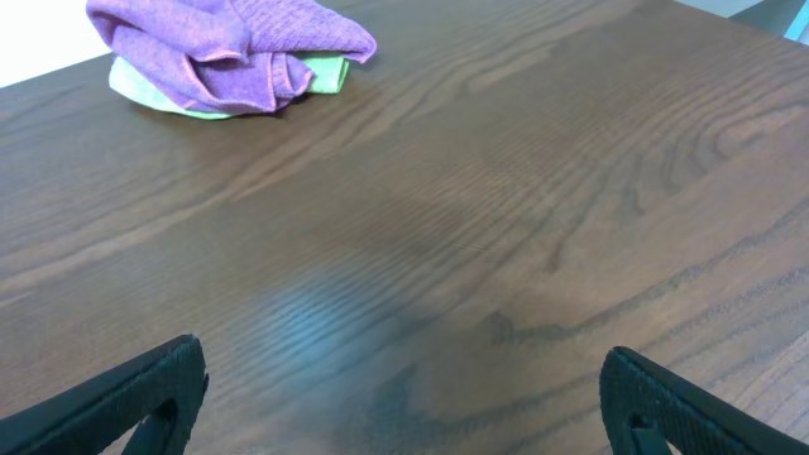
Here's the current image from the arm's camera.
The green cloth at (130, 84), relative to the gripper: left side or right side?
Should be left.
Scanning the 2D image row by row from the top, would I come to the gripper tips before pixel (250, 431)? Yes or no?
Yes.
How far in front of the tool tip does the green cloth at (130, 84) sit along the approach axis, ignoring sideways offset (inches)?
That'd be 13 inches.
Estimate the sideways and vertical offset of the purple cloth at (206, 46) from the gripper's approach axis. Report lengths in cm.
The gripper should go 17 centimetres left and 7 centimetres up.
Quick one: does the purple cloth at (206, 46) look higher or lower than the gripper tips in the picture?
The purple cloth at (206, 46) is higher in the picture.
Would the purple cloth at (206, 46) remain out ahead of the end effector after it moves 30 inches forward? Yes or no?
no
